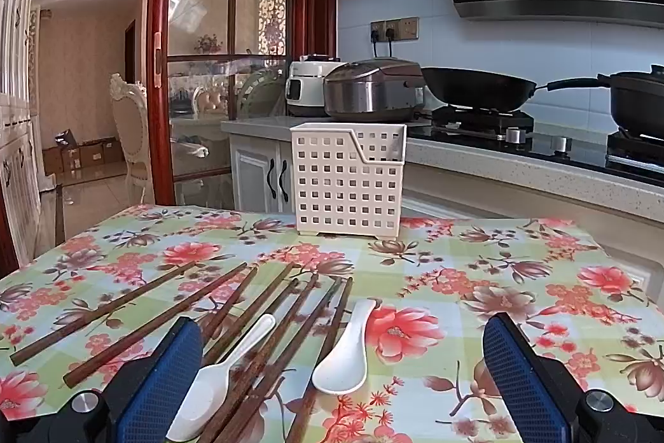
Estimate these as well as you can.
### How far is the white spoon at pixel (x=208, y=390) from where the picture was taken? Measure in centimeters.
~22.2 centimeters.

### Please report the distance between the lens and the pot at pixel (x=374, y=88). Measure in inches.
~45.5 inches.

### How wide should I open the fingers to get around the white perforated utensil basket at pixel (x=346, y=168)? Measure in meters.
~0.142 meters.

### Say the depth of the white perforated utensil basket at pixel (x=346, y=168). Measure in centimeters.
~49.6 centimeters.

